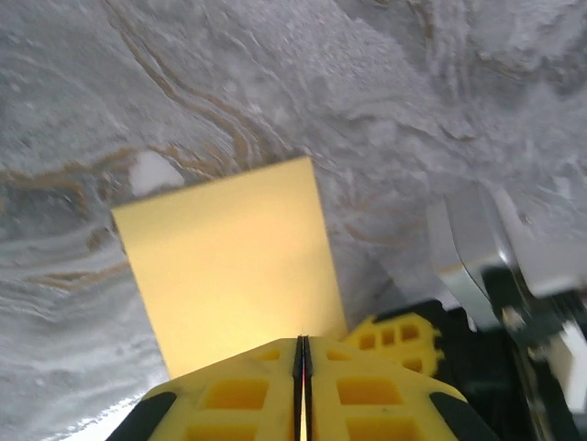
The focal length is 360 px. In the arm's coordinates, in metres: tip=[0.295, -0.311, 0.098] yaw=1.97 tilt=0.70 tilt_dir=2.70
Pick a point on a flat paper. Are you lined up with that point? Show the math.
Flat paper: at (230, 258)
Spot straight below the gripper: (205, 298)
Offset right in the image ≈ 0.012 m
Offset up in the image ≈ 0.018 m
Image right, in the arm's axes = (cos(yaw), sin(yaw)) = (cos(1.97), sin(1.97)) = (-0.389, 0.921)
Image up, in the arm's axes = (-sin(yaw), cos(yaw)) = (-0.921, -0.389)
Move = offset right × image right + offset up × image up = 0.012 × (-0.389, 0.921) + 0.018 × (-0.921, -0.389) = (-0.021, 0.004) m
Goal = tip + move = (0.295, -0.311) + (-0.021, 0.004) = (0.274, -0.307) m
Distance to move = √((-0.021)² + 0.004²) = 0.021 m
Lined up (within 0.02 m)? 0.021 ≥ 0.02, so no
